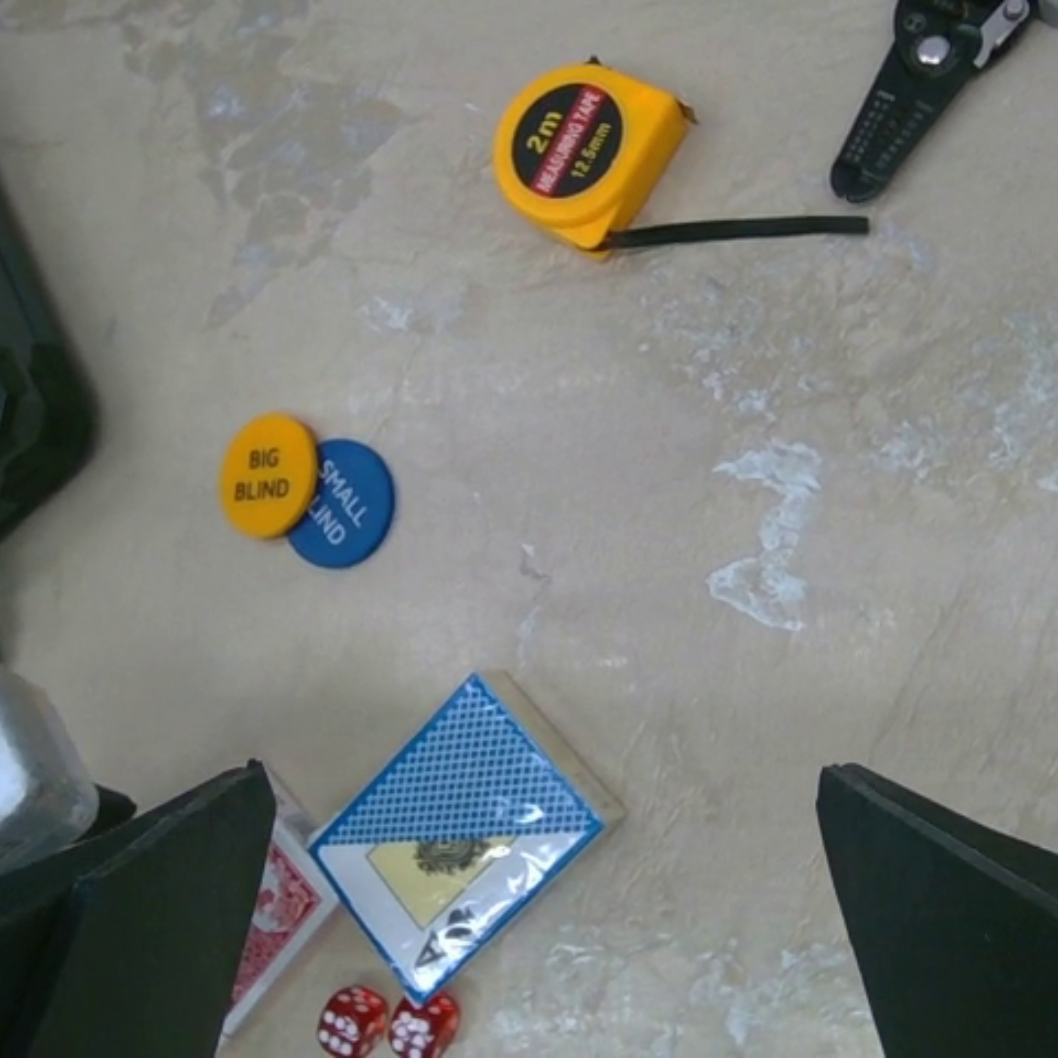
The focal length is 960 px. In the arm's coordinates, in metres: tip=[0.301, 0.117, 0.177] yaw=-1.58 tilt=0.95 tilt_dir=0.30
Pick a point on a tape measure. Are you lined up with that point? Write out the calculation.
Tape measure: at (591, 131)
Going straight down, the gripper lands at: (756, 727)
Error right in the picture ≈ -0.042 m
Error up in the picture ≈ 0.196 m
Picture right, in the arm's axes = (cos(yaw), sin(yaw)) = (cos(-1.58), sin(-1.58)) = (-0.009, -1.000)
Picture up, in the arm's axes = (-sin(yaw), cos(yaw)) = (1.000, -0.009)
Move = error right * picture right + error up * picture up = -0.042 * (-0.009, -1.000) + 0.196 * (1.000, -0.009) = (0.196, 0.040) m
New position = tip + move = (0.301, 0.117) + (0.196, 0.040) = (0.497, 0.157) m
Length of the move = sqrt(0.196^2 + 0.040^2) = 0.200 m
Lined up (within 0.02 m)? 0.200 >= 0.02, so no
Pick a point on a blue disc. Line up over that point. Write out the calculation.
Blue disc: at (338, 534)
Going straight down, the gripper lands at: (756, 727)
Error right in the picture ≈ -0.153 m
Error up in the picture ≈ 0.070 m
Picture right, in the arm's axes = (cos(yaw), sin(yaw)) = (cos(-1.58), sin(-1.58)) = (-0.009, -1.000)
Picture up, in the arm's axes = (-sin(yaw), cos(yaw)) = (1.000, -0.009)
Move = error right * picture right + error up * picture up = -0.153 * (-0.009, -1.000) + 0.070 * (1.000, -0.009) = (0.071, 0.152) m
New position = tip + move = (0.301, 0.117) + (0.071, 0.152) = (0.372, 0.269) m
Length of the move = sqrt(0.071^2 + 0.152^2) = 0.168 m
Lined up already (within 0.02 m)? 0.168 >= 0.02, so no
